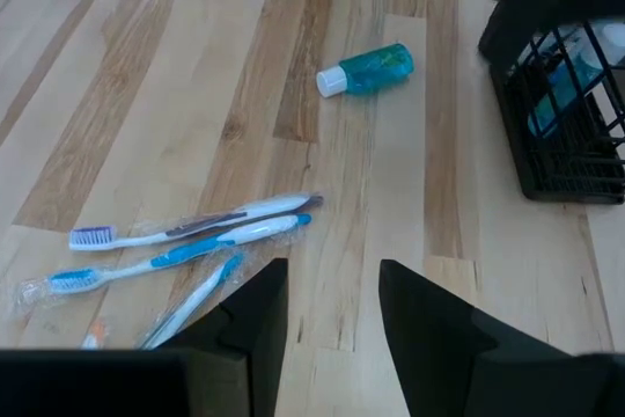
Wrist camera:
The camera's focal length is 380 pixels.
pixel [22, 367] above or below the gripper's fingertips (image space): below
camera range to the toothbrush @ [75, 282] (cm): 24.9
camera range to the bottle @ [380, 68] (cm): 34.0
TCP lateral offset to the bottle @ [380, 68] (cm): right 6.3
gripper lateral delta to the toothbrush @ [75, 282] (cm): left 15.9
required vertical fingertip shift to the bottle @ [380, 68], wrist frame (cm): up 5.6
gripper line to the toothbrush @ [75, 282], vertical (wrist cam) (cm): down 7.7
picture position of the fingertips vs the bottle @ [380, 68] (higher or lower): lower
